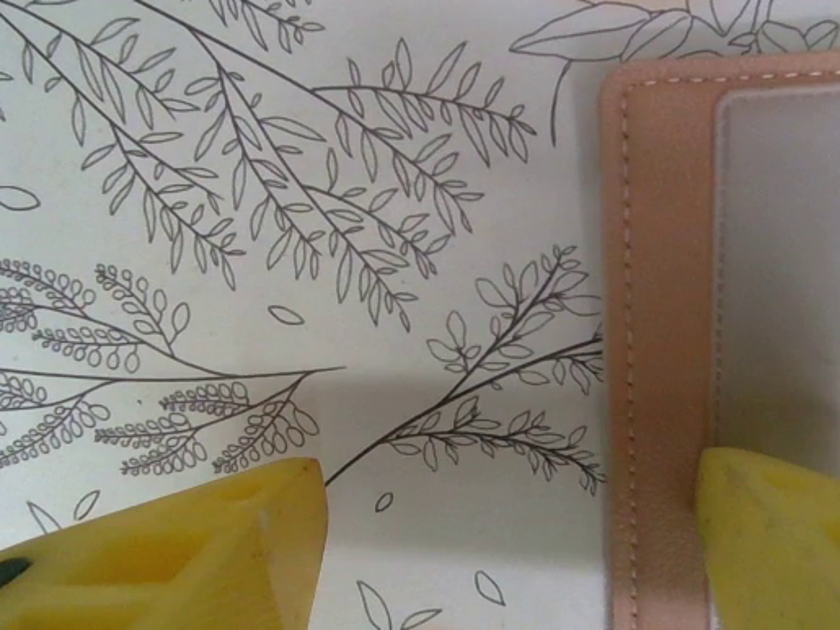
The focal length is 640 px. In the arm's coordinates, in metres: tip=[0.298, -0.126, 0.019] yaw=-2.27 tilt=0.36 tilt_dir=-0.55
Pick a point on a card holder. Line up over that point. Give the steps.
Card holder: pixel (809, 219)
Going straight down, the gripper lands at: (512, 468)
Offset right in the image ~ 0.043 m
Offset up in the image ~ 0.039 m
Image right, in the arm's axes = (cos(yaw), sin(yaw)) = (cos(-2.27), sin(-2.27)) = (-0.644, -0.765)
Image up, in the arm's axes = (-sin(yaw), cos(yaw)) = (0.765, -0.644)
Move = offset right * image right + offset up * image up = 0.043 * (-0.644, -0.765) + 0.039 * (0.765, -0.644) = (0.002, -0.058) m
Target = tip + move = (0.298, -0.126) + (0.002, -0.058) = (0.300, -0.184) m
Length of the move = sqrt(0.002**2 + (-0.058)**2) = 0.058 m
Lined up before moving (within 0.02 m)? 0.058 >= 0.02, so no
